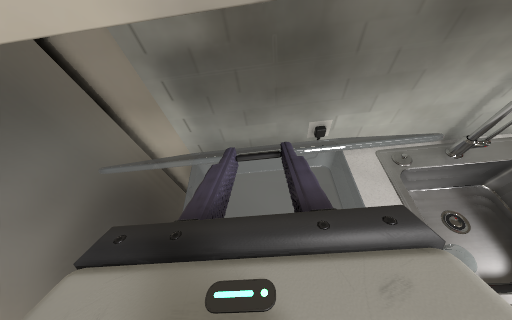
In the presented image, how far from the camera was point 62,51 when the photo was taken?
417 millimetres

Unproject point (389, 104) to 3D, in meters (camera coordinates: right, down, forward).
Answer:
(0.420, -0.175, 0.570)

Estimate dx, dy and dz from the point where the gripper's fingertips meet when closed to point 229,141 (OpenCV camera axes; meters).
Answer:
(-0.103, -0.063, 0.473)

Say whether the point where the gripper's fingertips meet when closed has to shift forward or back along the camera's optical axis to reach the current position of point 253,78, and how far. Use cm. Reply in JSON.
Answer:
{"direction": "forward", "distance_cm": 27.5}

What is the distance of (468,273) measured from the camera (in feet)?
0.155

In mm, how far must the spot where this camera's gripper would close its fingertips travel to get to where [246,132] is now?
449

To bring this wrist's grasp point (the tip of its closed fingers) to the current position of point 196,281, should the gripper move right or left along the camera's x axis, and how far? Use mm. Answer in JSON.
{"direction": "left", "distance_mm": 21}

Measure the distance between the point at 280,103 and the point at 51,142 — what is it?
0.550 m

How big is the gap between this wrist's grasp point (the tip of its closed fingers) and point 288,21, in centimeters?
34.3

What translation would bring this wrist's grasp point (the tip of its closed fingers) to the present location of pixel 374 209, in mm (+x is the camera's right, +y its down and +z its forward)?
(45, 26, -135)

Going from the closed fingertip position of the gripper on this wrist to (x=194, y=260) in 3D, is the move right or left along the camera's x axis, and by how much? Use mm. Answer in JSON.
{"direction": "left", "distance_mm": 25}

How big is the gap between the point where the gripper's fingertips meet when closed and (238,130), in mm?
444

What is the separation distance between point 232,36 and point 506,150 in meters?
1.035

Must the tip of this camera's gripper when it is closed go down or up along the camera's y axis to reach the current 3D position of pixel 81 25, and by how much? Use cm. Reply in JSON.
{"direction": "up", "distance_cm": 7.5}

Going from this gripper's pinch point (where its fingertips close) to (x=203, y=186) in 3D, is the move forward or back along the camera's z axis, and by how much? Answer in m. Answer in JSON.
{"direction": "back", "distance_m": 0.079}

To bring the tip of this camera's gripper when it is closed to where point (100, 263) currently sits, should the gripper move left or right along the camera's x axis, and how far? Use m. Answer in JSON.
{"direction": "left", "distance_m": 0.060}

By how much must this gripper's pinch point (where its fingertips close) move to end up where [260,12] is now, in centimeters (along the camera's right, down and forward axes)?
(0.6, -29.5, 16.1)

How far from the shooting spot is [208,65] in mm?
451

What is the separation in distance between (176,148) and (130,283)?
712 millimetres

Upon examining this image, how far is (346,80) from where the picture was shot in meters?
0.498
